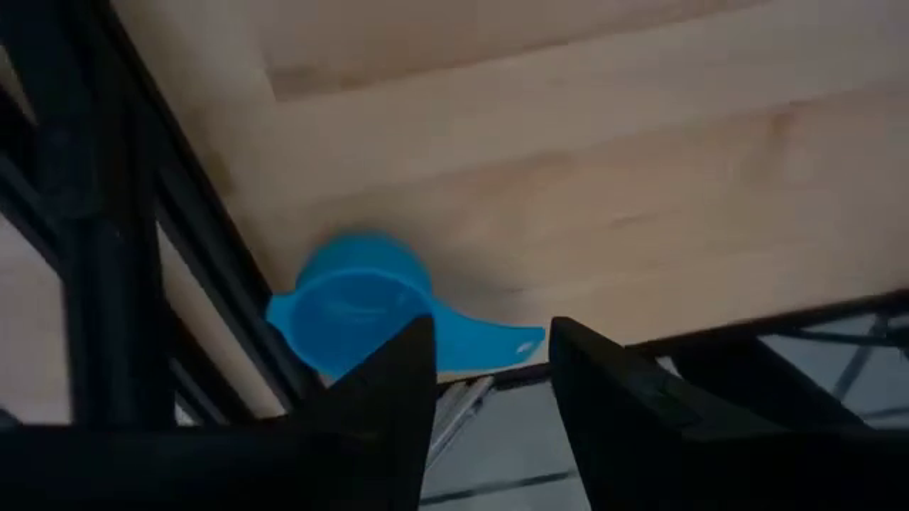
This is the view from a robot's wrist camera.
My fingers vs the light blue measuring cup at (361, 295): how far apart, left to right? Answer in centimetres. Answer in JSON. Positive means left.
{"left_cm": 6.1}
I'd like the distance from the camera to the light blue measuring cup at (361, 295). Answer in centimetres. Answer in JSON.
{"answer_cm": 24.2}
